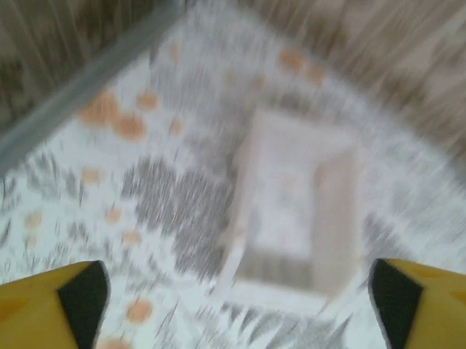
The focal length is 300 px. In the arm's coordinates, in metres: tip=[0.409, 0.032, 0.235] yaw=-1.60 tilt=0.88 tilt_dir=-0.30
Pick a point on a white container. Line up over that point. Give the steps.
White container: pixel (300, 210)
Where the gripper would land: (170, 282)
Error right in the image ~ 0.145 m
Error up in the image ~ 0.078 m
Image right, in the arm's axes = (cos(yaw), sin(yaw)) = (cos(-1.60), sin(-1.60)) = (-0.029, -1.000)
Image up, in the arm's axes = (-sin(yaw), cos(yaw)) = (1.000, -0.029)
Move = error right * image right + error up * image up = 0.145 * (-0.029, -1.000) + 0.078 * (1.000, -0.029) = (0.074, -0.147) m
New position = tip + move = (0.409, 0.032) + (0.074, -0.147) = (0.483, -0.115) m
Length of the move = sqrt(0.074**2 + (-0.147)**2) = 0.165 m
Already lined up (within 0.02 m)? 0.165 >= 0.02, so no
